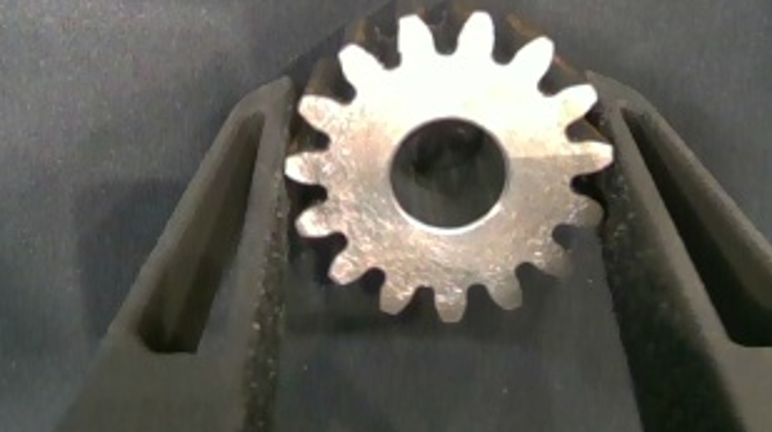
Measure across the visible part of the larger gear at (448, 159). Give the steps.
Physical size: about 3.6 cm
Endpoints: (426, 286), (475, 13)
Size in the image = sqrt((475 - 426)^2 + (286 - 13)^2) = 277 px
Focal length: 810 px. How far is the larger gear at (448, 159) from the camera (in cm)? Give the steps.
Depth = focal length * physical size / size in the image = 810 * 3.6 / 277 = 10.5 cm
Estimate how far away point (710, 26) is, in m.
0.121
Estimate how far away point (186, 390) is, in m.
0.072
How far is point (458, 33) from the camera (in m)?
0.099
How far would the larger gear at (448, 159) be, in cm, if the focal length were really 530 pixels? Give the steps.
Depth = focal length * physical size / size in the image = 530 * 3.6 / 277 = 6.9 cm
